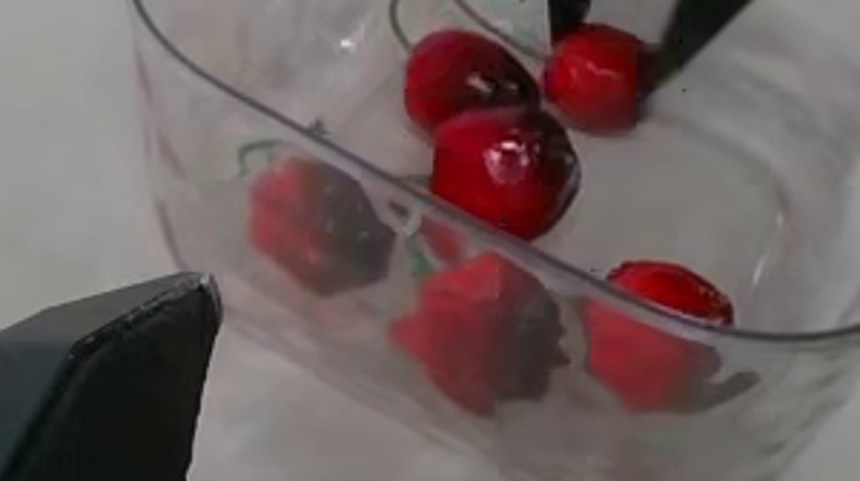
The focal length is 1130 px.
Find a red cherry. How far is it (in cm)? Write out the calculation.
Position in the image: (508, 167)
Edges: (439, 129), (572, 195)
Span in pixels = √((572 - 439)² + (195 - 129)²) = 148 px
Actual span ≈ 3.2 cm
Depth = focal length × actual span / span in pixels = 1130 × 3.2 / 148 = 24.4 cm
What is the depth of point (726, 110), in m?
0.299
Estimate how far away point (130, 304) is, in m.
0.086
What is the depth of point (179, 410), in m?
0.089
